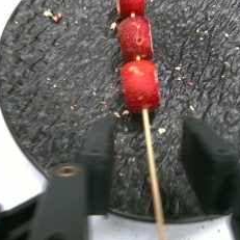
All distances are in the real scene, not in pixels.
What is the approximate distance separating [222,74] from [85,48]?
0.100 meters

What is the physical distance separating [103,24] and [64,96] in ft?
0.218

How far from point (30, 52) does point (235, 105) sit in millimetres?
140

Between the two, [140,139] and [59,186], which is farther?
[140,139]

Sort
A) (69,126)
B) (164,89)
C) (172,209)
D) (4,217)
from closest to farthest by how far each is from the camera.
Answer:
(4,217) < (172,209) < (69,126) < (164,89)

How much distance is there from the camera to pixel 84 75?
15.2 centimetres

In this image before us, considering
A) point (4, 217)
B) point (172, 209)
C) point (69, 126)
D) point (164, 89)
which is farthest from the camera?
point (164, 89)

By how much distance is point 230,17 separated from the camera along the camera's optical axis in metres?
0.177

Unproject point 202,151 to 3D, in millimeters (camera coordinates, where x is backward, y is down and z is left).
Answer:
(-80, 11, -30)

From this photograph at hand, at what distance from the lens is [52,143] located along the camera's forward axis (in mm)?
125

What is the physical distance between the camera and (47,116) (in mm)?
133

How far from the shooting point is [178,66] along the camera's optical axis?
162 millimetres

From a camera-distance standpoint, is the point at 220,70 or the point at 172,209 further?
the point at 220,70

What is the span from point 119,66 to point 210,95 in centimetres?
6.6

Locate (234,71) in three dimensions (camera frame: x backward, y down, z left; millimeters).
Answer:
(-161, -35, -83)

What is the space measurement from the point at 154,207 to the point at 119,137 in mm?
44

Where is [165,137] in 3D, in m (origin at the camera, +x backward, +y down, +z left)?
(-0.139, 0.011, -0.028)

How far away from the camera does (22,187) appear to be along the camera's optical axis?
134 millimetres

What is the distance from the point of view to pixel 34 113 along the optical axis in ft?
0.433

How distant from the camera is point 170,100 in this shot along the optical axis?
151 mm

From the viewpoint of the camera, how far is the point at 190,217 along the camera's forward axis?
0.111 meters

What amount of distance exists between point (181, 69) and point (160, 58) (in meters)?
0.017
